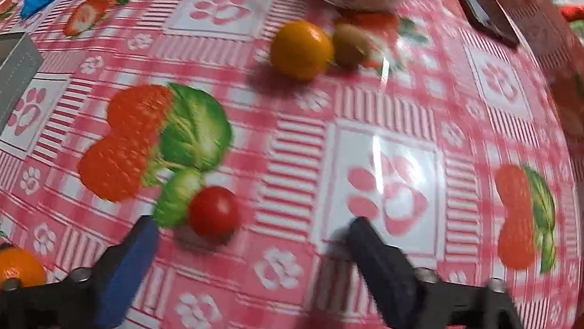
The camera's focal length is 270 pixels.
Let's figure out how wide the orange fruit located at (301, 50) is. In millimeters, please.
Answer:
Maybe 32 mm.
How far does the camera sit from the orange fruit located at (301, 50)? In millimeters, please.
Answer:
That's 136 mm.
